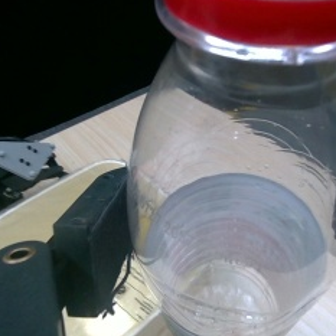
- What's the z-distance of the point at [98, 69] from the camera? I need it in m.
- Roughly 1.117 metres from the viewpoint.
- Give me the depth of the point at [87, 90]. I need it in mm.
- 1137 millimetres, roughly.
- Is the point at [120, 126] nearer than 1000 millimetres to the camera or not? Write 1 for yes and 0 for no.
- 1
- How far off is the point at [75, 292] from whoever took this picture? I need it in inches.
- It's roughly 2.8 inches from the lens.
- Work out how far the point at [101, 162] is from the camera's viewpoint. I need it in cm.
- That's 32.6 centimetres.
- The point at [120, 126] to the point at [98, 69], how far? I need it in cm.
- Looks like 59.6 centimetres.
